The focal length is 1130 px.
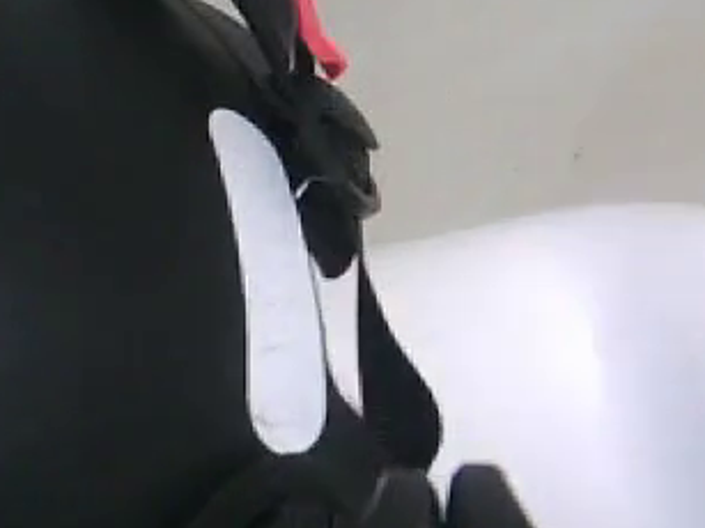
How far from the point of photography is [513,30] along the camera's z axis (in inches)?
20.27

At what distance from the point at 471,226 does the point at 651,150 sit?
0.352ft

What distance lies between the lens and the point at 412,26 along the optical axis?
0.572 m

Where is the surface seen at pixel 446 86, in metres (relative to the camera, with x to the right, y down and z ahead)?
(0.046, -0.087, 0.550)

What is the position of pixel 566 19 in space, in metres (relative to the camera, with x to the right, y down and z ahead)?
(0.094, -0.107, 0.490)

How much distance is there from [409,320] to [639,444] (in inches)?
3.49

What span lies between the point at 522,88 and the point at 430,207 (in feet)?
0.261

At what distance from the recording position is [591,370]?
367 mm

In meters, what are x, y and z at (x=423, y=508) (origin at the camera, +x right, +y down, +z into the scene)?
(0.007, 0.023, 0.105)

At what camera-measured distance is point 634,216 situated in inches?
14.99

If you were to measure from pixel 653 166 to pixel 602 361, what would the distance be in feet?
0.385

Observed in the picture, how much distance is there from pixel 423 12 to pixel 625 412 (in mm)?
272

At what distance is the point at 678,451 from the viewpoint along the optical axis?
0.360 meters

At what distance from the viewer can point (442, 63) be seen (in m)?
0.553

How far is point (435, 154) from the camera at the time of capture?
1.817ft

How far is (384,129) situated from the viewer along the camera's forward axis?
0.586m

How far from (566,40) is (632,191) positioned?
3.11 inches

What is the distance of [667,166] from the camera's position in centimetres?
44.4
